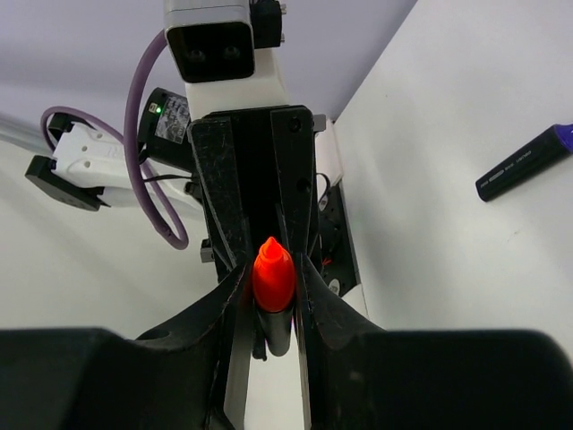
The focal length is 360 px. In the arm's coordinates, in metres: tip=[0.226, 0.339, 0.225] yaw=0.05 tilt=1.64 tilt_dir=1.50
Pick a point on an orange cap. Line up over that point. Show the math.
Orange cap: pixel (273, 272)
Where the gripper would land: (567, 365)
Offset right in the image ≈ 0.014 m (measured in the arm's xy plane; from this camera angle, the point appears left of the landing spot)
Offset up in the image ≈ -0.019 m (measured in the arm's xy plane; from this camera angle, the point appears above the landing spot)
Image right, in the arm's axes = (cos(yaw), sin(yaw)) = (cos(0.05), sin(0.05)) = (0.999, 0.050)
Image up, in the arm's axes = (-sin(yaw), cos(yaw)) = (-0.050, 0.999)
Move = offset right * image right + offset up * image up = 0.014 * (0.999, 0.050) + (-0.019) * (-0.050, 0.999) = (0.015, -0.018) m
Goal = tip + move = (0.226, 0.339) + (0.015, -0.018) = (0.241, 0.321) m
Distance to move = sqrt(0.015^2 + (-0.018)^2) = 0.023 m
Lined up before moving (within 0.02 m)? 0.023 >= 0.02, so no
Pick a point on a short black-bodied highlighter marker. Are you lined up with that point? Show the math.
Short black-bodied highlighter marker: pixel (551, 147)
Where the gripper would land: (567, 365)
Offset right in the image ≈ 0.079 m (measured in the arm's xy plane; from this camera angle, the point appears left of the landing spot)
Offset up in the image ≈ 0.120 m
Image right, in the arm's axes = (cos(yaw), sin(yaw)) = (cos(0.05), sin(0.05)) = (0.999, 0.050)
Image up, in the arm's axes = (-sin(yaw), cos(yaw)) = (-0.050, 0.999)
Move = offset right * image right + offset up * image up = 0.079 * (0.999, 0.050) + 0.120 * (-0.050, 0.999) = (0.073, 0.124) m
Goal = tip + move = (0.226, 0.339) + (0.073, 0.124) = (0.299, 0.463) m
Distance to move = sqrt(0.073^2 + 0.124^2) = 0.144 m
Lined up (within 0.02 m)? 0.144 >= 0.02, so no
